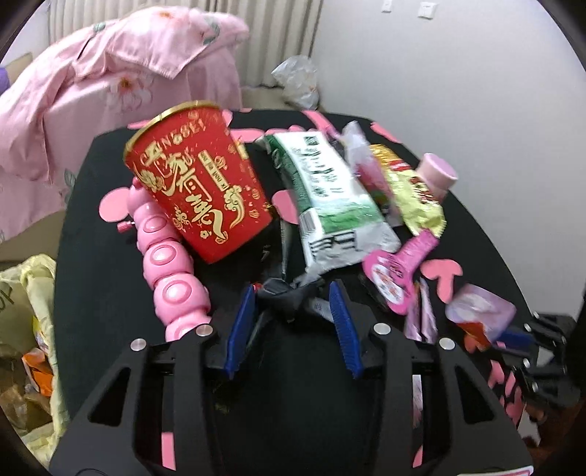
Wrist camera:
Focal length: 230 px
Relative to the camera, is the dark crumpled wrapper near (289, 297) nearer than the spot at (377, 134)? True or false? True
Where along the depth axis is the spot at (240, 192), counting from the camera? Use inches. ~4.6 inches
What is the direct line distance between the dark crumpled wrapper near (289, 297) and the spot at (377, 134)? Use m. ~0.382 metres
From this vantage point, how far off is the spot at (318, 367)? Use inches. ~4.7 inches
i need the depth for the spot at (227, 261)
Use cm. ~15.0 centimetres
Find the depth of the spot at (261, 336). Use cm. ~12.4 centimetres
